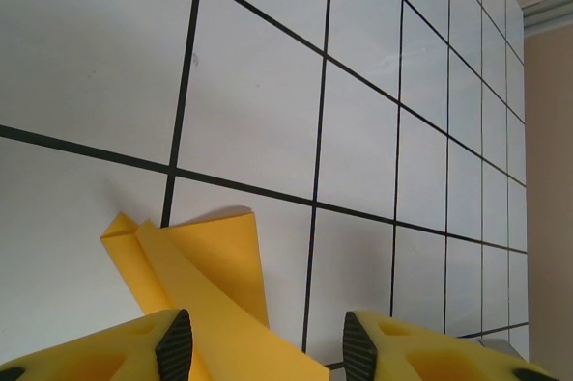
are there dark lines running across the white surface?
yes, there are
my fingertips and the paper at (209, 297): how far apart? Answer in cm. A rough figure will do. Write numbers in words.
nine centimetres
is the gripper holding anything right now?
doesn't look like it, its fingers are open
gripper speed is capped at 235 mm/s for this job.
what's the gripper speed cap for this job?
the cap is 235 mm/s.
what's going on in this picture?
a gripper with yellow and black fingers is over a white surface with a black grid, with a folded yellow-orange sheet lying on it.
